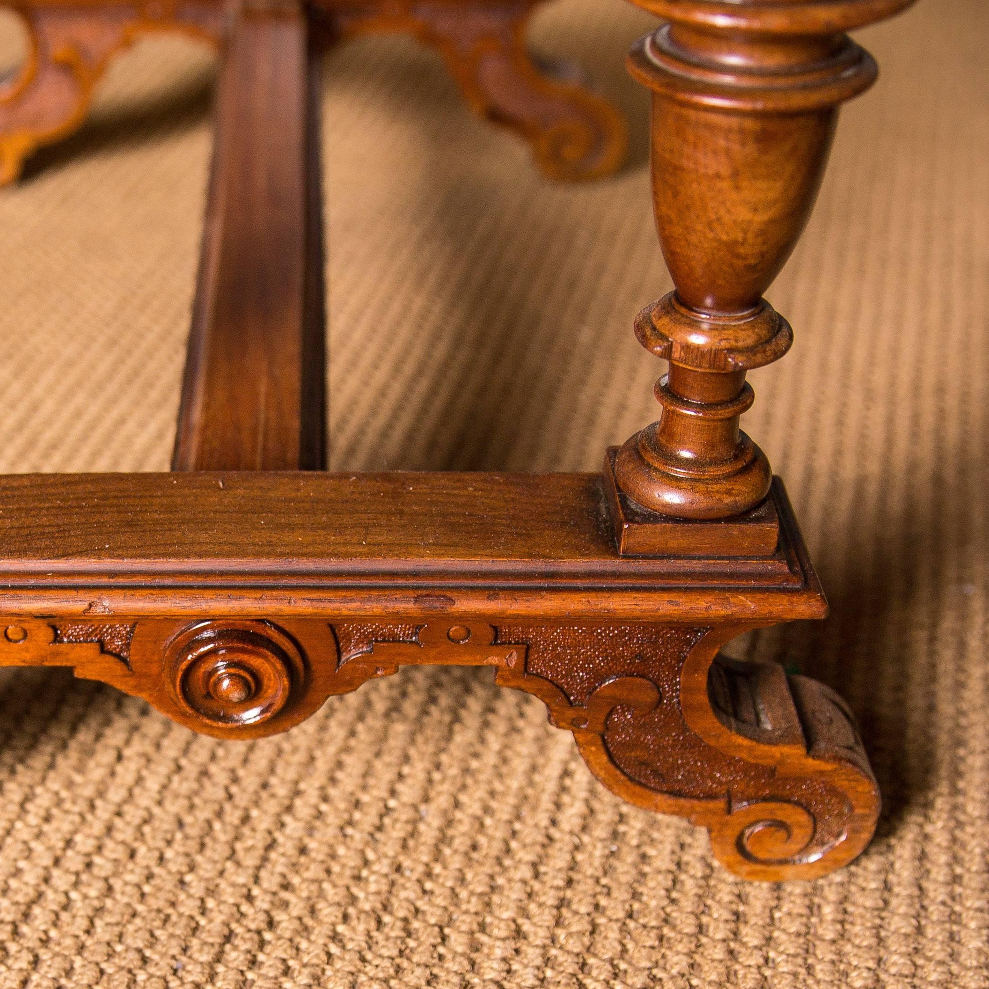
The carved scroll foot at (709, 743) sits 109.7 cm from the camera.
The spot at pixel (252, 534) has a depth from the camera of 105.8 cm.
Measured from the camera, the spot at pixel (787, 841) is 112.7 cm away.
